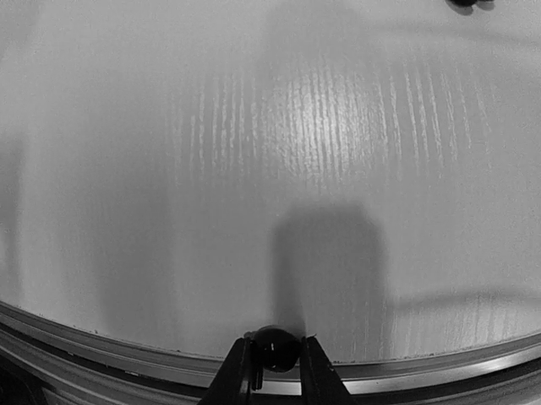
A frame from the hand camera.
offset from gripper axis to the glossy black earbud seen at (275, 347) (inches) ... 0.0 to the left, 0.3 up
